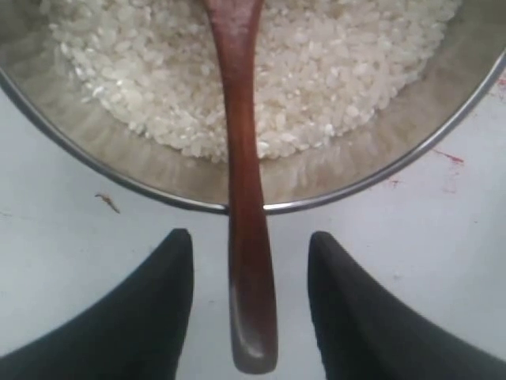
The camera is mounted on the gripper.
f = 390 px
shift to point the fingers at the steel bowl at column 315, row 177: 0.022 meters to the right, 0.025 meters up
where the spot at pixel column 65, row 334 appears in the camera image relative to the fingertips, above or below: below
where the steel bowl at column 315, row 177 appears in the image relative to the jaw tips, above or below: above
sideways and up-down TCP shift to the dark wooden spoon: 0.004 meters to the left, 0.074 meters up
